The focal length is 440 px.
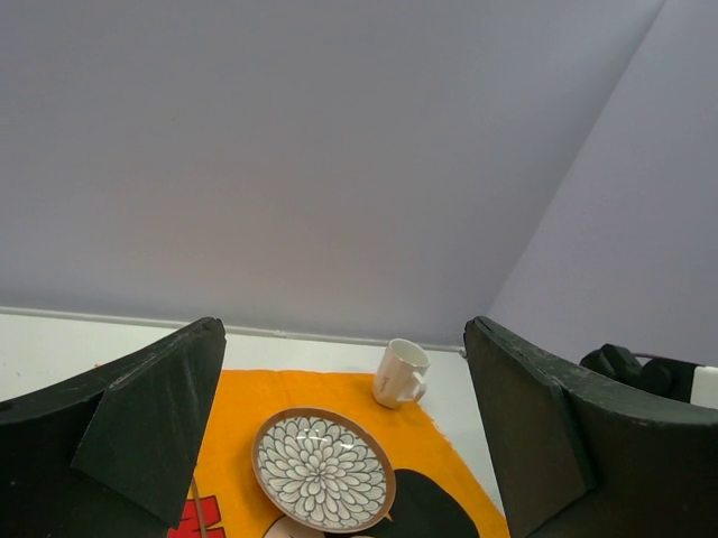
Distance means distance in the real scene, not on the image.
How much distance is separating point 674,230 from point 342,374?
2.249 ft

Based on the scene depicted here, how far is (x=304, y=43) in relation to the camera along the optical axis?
0.664 metres

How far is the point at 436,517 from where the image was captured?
0.627m

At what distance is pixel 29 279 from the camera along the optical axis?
0.684 meters

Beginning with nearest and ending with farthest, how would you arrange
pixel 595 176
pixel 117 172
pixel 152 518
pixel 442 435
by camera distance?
pixel 152 518 < pixel 117 172 < pixel 442 435 < pixel 595 176

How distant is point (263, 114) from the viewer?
2.280 feet

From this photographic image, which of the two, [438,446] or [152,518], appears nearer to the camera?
[152,518]

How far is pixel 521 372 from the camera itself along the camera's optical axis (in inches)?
3.94

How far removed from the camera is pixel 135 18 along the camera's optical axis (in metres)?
0.570

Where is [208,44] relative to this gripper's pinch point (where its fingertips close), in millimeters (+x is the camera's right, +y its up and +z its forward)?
(-212, 344, 467)

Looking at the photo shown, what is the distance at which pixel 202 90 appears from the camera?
644 millimetres

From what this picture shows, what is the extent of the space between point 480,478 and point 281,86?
72.2 cm

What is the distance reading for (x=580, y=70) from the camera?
0.889m

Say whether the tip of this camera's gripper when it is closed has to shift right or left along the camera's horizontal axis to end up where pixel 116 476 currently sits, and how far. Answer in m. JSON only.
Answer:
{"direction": "left", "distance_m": 0.043}

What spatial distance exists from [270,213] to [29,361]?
41.9 cm

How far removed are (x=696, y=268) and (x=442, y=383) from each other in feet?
1.745

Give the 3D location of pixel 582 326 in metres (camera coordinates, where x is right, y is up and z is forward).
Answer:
(0.482, -0.112, 0.953)

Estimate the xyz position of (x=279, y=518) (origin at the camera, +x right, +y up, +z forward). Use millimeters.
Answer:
(-100, -296, 530)

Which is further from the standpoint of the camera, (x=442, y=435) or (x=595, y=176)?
(x=595, y=176)

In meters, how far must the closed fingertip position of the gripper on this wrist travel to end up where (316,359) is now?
0.749

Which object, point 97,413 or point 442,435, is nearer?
point 97,413

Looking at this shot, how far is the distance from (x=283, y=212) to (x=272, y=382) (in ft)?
0.990

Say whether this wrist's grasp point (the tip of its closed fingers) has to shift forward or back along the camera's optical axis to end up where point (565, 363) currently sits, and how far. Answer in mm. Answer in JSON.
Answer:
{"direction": "back", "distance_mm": 51}

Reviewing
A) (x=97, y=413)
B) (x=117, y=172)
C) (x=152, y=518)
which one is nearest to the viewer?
(x=97, y=413)

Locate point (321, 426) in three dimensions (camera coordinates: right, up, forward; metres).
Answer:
(-0.063, -0.233, 0.675)

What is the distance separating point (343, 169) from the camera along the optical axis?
2.623ft

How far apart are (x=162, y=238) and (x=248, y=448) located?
374 mm
